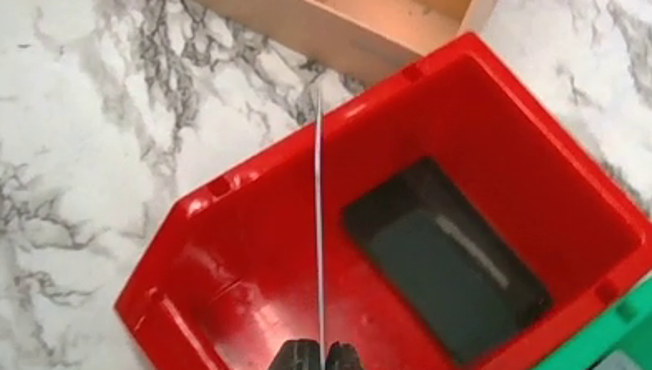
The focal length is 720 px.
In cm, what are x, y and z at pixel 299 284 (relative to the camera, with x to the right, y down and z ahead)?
(-1.2, 4.6, 32.5)

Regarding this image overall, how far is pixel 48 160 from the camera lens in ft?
1.166

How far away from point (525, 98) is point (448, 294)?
3.65 inches

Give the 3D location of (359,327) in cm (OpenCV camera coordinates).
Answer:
(1.5, 6.4, 31.7)

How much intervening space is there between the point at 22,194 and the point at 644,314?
0.910 ft

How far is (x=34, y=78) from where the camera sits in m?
0.377

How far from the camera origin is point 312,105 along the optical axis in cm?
37.5

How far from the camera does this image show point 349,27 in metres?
0.351

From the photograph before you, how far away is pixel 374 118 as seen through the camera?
28.4cm

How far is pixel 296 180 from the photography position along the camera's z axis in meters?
0.281

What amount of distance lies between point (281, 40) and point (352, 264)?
0.131 m

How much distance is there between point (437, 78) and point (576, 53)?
144 millimetres

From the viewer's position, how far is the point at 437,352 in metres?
0.312

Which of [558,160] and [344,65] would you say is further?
[344,65]

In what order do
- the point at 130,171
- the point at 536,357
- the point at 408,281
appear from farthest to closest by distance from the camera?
the point at 130,171 > the point at 408,281 > the point at 536,357

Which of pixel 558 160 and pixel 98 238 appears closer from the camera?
pixel 558 160

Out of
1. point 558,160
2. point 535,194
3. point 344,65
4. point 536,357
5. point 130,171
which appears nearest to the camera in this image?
point 536,357

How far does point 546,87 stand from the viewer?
15.19 inches

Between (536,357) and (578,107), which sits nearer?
(536,357)

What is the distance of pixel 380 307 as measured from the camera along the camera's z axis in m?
0.321

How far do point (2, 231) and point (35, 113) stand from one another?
0.211 feet

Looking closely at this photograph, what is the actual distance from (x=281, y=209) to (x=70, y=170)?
0.403ft

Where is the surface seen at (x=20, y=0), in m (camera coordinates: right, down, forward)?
(-0.162, -0.097, 0.400)
